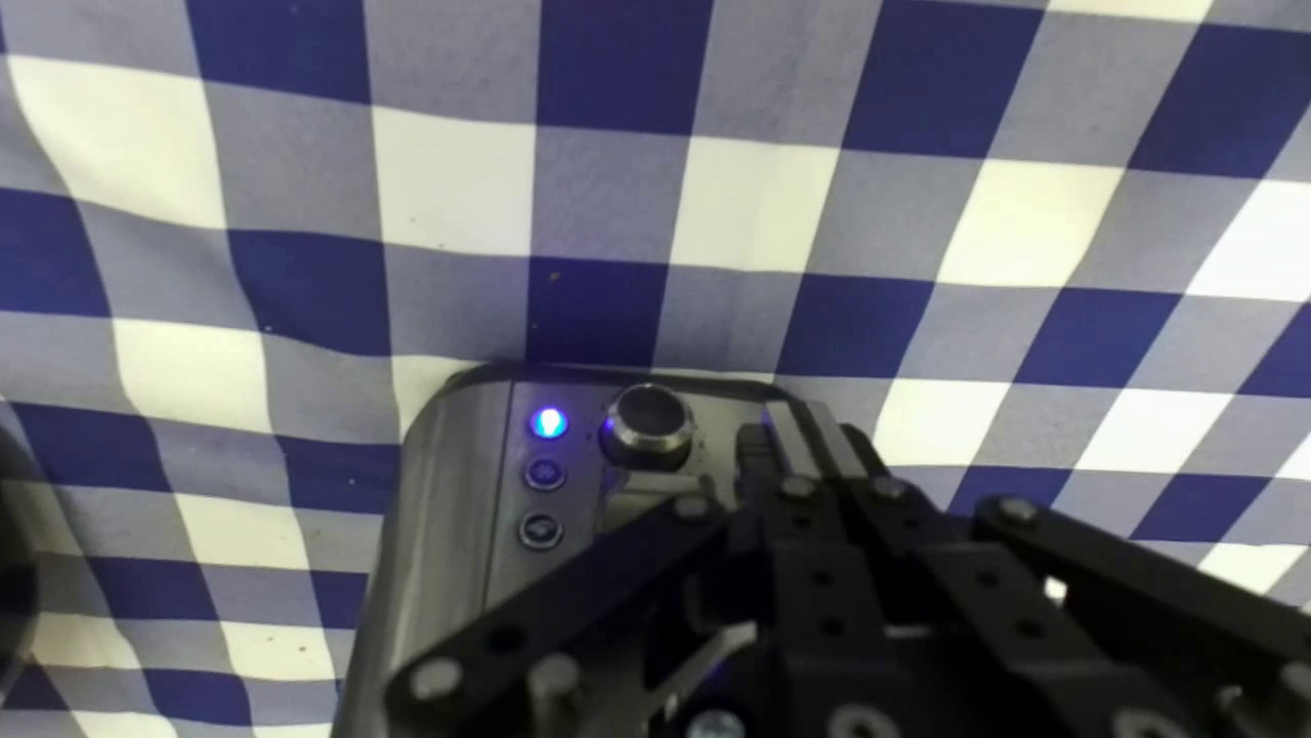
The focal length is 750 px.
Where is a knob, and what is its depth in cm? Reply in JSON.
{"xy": [648, 428], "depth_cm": 20.8}
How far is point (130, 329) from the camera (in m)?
0.242
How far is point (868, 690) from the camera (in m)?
0.076
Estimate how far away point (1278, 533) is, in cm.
32.4
